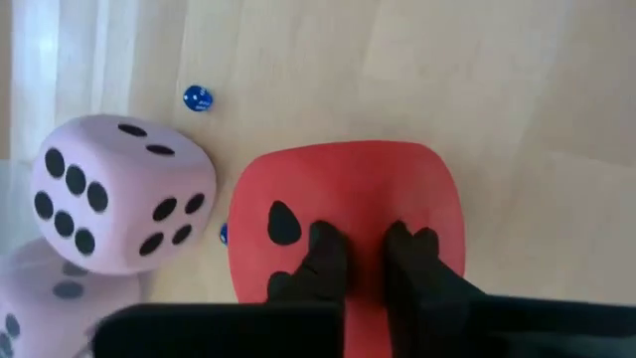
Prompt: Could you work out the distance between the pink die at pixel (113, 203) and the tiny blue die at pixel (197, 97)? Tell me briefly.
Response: ~9.4 cm

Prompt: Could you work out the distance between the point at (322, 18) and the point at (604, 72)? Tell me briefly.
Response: ~15.6 cm

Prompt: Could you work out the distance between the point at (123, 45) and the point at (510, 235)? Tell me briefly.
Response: ~31.3 cm

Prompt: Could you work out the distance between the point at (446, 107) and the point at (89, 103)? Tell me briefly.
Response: ~29.1 cm

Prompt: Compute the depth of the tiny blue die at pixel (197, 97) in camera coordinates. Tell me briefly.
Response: Around 22.8 cm.

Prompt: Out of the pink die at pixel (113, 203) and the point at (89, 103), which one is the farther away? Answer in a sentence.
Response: The farther one is the point at (89, 103).

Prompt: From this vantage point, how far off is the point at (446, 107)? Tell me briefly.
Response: Looks like 18.6 cm.

